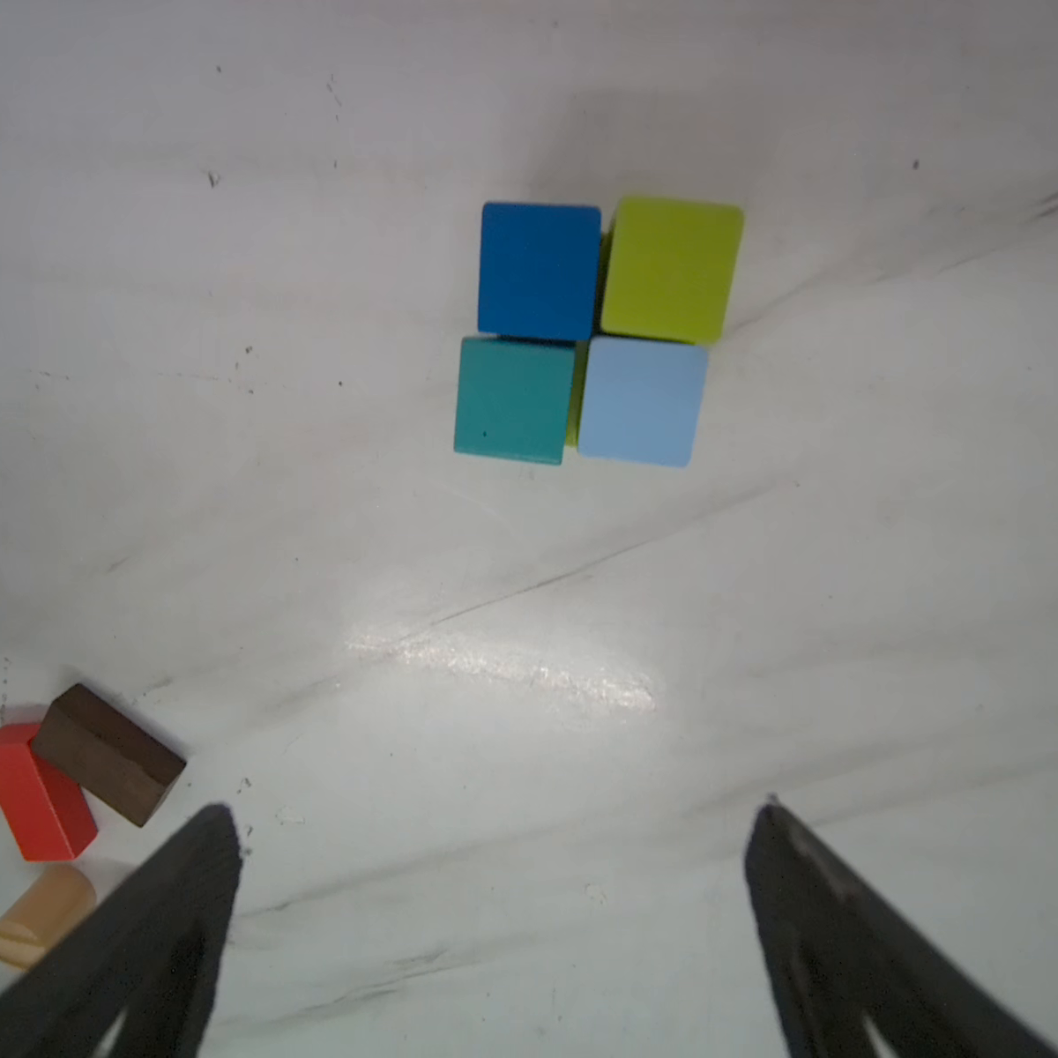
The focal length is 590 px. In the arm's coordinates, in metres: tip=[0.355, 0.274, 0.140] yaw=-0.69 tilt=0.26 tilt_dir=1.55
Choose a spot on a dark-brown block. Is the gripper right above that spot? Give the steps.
Dark-brown block: pixel (89, 740)
Where the gripper would land: (540, 553)
Gap right in the picture ~ -0.191 m
Gap up in the picture ~ -0.086 m
Picture right, in the arm's axes = (cos(yaw), sin(yaw)) = (cos(-0.69), sin(-0.69)) = (0.771, -0.637)
Picture up, in the arm's axes = (-sin(yaw), cos(yaw)) = (0.637, 0.771)
Move = gap right * picture right + gap up * picture up = -0.191 * (0.771, -0.637) + (-0.086) * (0.637, 0.771) = (-0.202, 0.055) m
Target = tip + move = (0.355, 0.274) + (-0.202, 0.055) = (0.153, 0.329) m
Length of the move = sqrt((-0.202)**2 + 0.055**2) = 0.209 m
Lined up (within 0.02 m)? 0.209 >= 0.02, so no
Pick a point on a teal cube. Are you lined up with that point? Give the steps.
Teal cube: pixel (518, 376)
Where the gripper would land: (540, 553)
Gap right in the picture ~ -0.004 m
Gap up in the picture ~ 0.063 m
Picture right, in the arm's axes = (cos(yaw), sin(yaw)) = (cos(-0.69), sin(-0.69)) = (0.771, -0.637)
Picture up, in the arm's axes = (-sin(yaw), cos(yaw)) = (0.637, 0.771)
Move = gap right * picture right + gap up * picture up = -0.004 * (0.771, -0.637) + 0.063 * (0.637, 0.771) = (0.037, 0.051) m
Target = tip + move = (0.355, 0.274) + (0.037, 0.051) = (0.392, 0.325) m
Length of the move = sqrt(0.037**2 + 0.051**2) = 0.063 m
Lined up (within 0.02 m)? 0.063 >= 0.02, so no
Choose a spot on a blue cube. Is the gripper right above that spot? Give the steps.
Blue cube: pixel (536, 240)
Where the gripper would land: (540, 553)
Gap right in the picture ~ 0.000 m
Gap up in the picture ~ 0.093 m
Picture right, in the arm's axes = (cos(yaw), sin(yaw)) = (cos(-0.69), sin(-0.69)) = (0.771, -0.637)
Picture up, in the arm's axes = (-sin(yaw), cos(yaw)) = (0.637, 0.771)
Move = gap right * picture right + gap up * picture up = 0.000 * (0.771, -0.637) + 0.093 * (0.637, 0.771) = (0.059, 0.072) m
Target = tip + move = (0.355, 0.274) + (0.059, 0.072) = (0.414, 0.346) m
Length of the move = sqrt(0.059**2 + 0.072**2) = 0.093 m
Lined up (within 0.02 m)? 0.093 >= 0.02, so no
